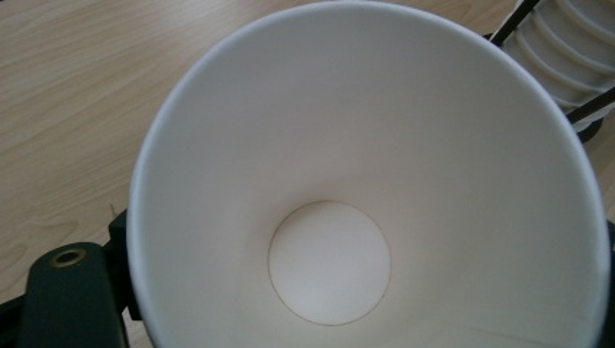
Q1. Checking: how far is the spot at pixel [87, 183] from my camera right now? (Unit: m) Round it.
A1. The spot at pixel [87, 183] sits about 0.18 m away.

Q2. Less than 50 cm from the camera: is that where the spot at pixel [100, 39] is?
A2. Yes.

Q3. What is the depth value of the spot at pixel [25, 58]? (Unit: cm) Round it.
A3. Estimated at 21 cm.

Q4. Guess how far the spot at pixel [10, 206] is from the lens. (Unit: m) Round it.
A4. 0.17 m or so.

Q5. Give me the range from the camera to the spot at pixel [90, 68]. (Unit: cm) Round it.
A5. The camera is 22 cm from the spot at pixel [90, 68].

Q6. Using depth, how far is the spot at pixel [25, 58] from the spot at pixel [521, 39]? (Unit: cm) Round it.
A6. 32 cm or so.

